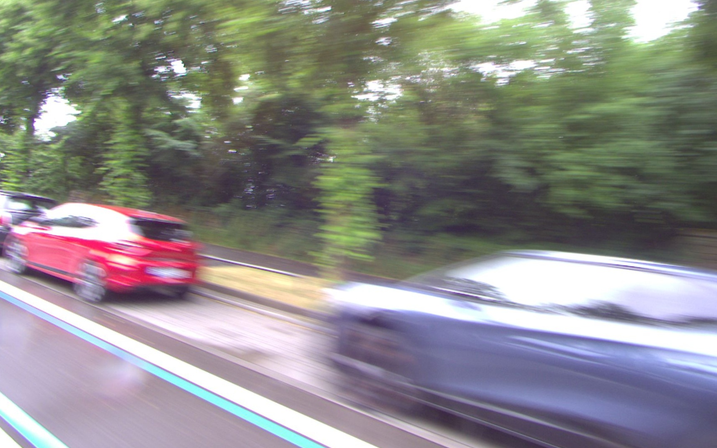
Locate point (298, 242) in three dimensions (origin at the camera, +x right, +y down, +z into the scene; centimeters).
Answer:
(-219, 64, 1511)

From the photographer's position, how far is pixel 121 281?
602 centimetres

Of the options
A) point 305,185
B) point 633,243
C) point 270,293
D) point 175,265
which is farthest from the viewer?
point 305,185

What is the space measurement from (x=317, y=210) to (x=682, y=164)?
11.8 metres

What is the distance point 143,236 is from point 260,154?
10.9 meters

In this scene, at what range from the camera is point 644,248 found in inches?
443

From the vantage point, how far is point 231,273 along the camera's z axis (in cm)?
930

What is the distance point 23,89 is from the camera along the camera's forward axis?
15.6 m

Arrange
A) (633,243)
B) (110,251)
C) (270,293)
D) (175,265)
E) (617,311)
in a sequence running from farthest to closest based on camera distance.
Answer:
(633,243) > (270,293) > (175,265) > (110,251) > (617,311)

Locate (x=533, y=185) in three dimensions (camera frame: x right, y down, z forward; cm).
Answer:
(458, -97, 1079)

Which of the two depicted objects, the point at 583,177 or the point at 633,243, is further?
the point at 633,243

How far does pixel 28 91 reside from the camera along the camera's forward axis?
16.4m

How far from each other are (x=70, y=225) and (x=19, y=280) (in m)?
1.38

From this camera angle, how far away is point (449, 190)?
41.5 feet

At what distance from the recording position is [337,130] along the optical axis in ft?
25.9

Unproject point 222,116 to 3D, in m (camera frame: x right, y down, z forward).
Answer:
(-5.37, -4.08, 16.55)

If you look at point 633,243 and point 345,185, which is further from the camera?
point 633,243

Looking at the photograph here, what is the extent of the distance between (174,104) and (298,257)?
6.33 meters

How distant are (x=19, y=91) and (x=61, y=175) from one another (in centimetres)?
1262

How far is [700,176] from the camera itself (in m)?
10.4

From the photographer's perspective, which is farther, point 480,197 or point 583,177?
point 480,197

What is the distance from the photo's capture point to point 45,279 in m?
7.45

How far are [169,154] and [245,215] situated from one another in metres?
4.88
